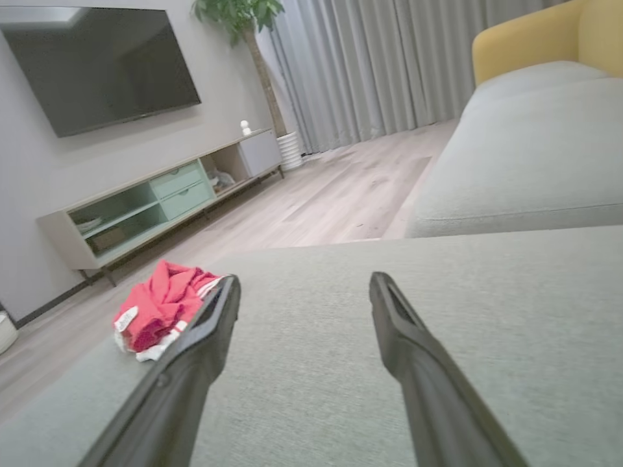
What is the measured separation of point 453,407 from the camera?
6.4 cm

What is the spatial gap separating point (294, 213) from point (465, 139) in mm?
1255

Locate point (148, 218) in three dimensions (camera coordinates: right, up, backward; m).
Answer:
(-1.149, 0.102, -2.229)

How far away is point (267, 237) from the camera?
1.780 m

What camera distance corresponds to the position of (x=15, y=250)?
1711mm

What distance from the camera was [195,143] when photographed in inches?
109.98

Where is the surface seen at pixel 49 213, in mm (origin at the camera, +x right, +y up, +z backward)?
(-1585, 123, -1871)

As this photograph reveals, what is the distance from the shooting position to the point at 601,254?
277 mm

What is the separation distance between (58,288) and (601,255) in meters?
2.422

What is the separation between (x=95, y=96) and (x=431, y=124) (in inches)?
116.93

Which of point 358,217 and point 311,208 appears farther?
point 311,208

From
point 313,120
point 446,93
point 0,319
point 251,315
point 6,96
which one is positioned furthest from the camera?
point 313,120

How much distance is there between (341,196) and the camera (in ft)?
6.725

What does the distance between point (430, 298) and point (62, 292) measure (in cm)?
231.5

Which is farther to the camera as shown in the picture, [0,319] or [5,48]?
[5,48]

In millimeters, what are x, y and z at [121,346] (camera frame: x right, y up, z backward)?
(-235, -139, -375)

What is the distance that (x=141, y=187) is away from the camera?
2100 mm

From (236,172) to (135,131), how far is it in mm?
837

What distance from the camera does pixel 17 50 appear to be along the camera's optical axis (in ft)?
5.688

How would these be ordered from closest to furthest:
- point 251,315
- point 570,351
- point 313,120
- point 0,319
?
point 570,351
point 251,315
point 0,319
point 313,120

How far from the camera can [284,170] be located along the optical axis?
354.6 cm

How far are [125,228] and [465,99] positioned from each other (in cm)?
318.6

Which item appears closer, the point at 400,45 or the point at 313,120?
the point at 400,45
